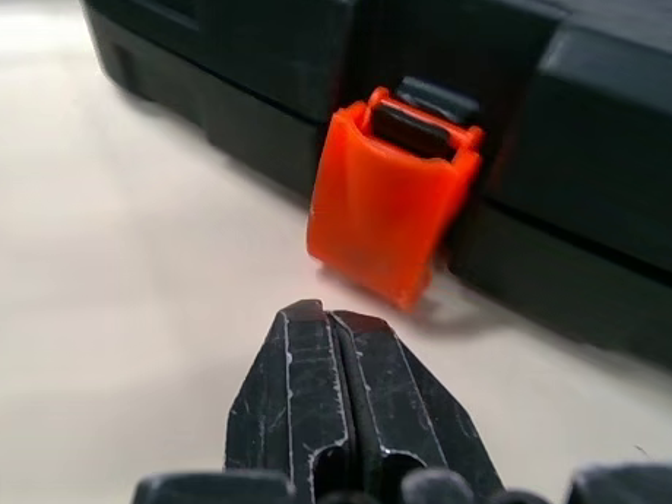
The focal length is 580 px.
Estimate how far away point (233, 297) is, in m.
0.14
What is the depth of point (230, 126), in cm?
15.2
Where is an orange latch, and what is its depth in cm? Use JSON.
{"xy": [398, 170], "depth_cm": 10.4}
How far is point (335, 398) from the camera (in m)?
0.07
